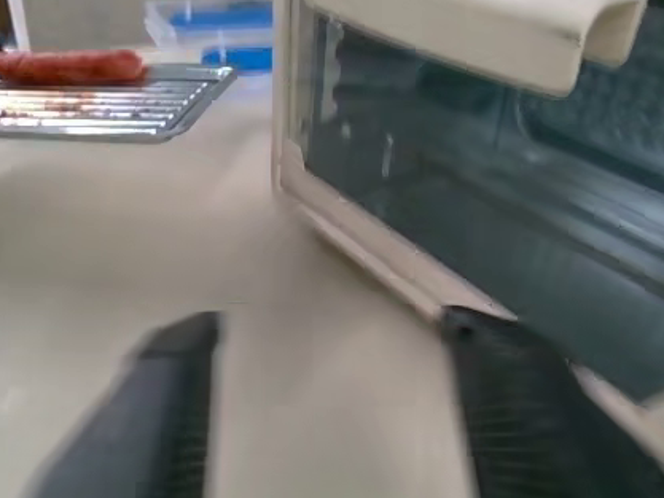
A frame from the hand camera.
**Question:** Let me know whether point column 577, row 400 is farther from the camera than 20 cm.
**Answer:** No.

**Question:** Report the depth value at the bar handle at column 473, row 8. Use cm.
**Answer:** Approx. 20.0 cm.

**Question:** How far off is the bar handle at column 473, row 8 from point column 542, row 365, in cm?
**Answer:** Approx. 15.3 cm.

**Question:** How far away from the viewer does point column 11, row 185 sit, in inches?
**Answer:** Approx. 18.2 in.

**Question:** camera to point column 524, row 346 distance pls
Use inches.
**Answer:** Approx. 3.2 in.

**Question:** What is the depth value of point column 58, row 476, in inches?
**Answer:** Approx. 2.4 in.

